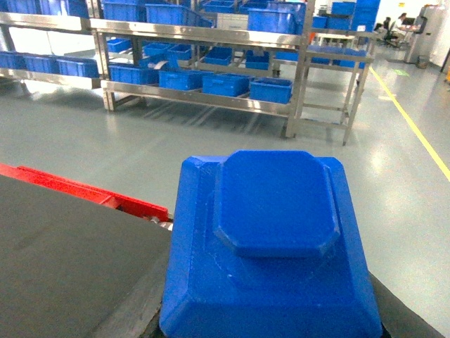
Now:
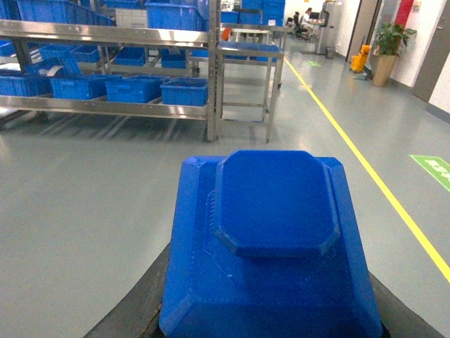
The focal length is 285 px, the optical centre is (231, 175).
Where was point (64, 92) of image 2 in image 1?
[168, 83]
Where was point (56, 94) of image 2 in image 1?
[161, 83]
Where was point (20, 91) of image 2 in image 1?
[135, 80]
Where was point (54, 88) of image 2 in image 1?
[160, 79]
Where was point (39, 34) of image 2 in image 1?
[158, 33]
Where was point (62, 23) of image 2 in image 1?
[177, 25]
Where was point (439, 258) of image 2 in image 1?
out of view
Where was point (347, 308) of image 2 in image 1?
on the gripper
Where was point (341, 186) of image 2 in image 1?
on the gripper
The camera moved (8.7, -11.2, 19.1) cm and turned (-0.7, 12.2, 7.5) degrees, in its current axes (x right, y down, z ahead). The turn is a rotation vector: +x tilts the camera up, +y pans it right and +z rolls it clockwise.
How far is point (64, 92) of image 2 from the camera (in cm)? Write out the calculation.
Match in image 1: (168, 83)
Lens distortion: small
With the camera's turn undone = (168, 83) rotated by (0.7, -12.2, -7.5) degrees = (87, 86)
Parallax in x = 87 - 64 = 23 px
Pixels from centre = 87 - 231 = -144 px
Depth = (focal length * move right - pixels from centre * move ahead) / parallax = (285 * 8.7 - (-144) * 19.1) / 23 = (2479.5 - (-2750.4)) / 23 = 5229.9 / 23 = 227.4 cm
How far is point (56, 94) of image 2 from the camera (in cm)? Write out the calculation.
Match in image 1: (161, 83)
Lens distortion: small
With the camera's turn undone = (161, 83) rotated by (0.7, -12.2, -7.5) degrees = (79, 86)
Parallax in x = 79 - 56 = 23 px
Pixels from centre = 79 - 231 = -152 px
Depth = (focal length * move right - pixels from centre * move ahead) / parallax = (285 * 8.7 - (-152) * 19.1) / 23 = (2479.5 - (-2903.2)) / 23 = 5382.7 / 23 = 234.0 cm
